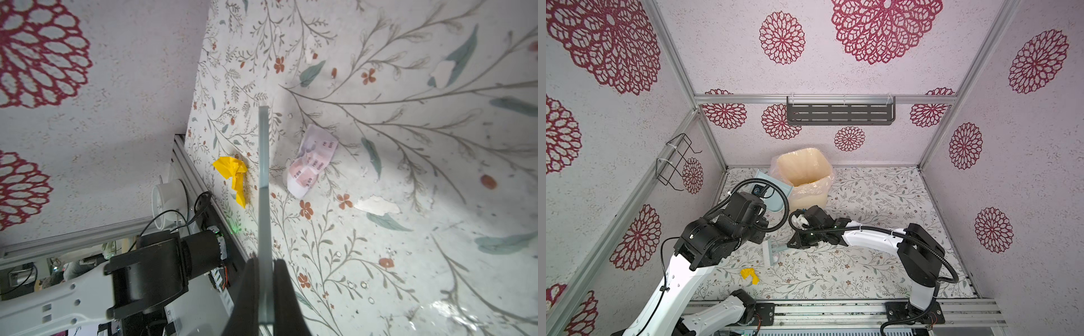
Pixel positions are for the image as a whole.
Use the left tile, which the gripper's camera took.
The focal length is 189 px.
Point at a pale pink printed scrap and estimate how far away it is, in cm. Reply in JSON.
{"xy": [312, 162], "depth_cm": 18.9}
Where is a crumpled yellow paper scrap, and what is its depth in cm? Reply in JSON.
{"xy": [233, 173], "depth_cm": 28.8}
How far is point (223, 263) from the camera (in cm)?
32.3
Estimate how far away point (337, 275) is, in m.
0.18
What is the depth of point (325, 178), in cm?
19.2
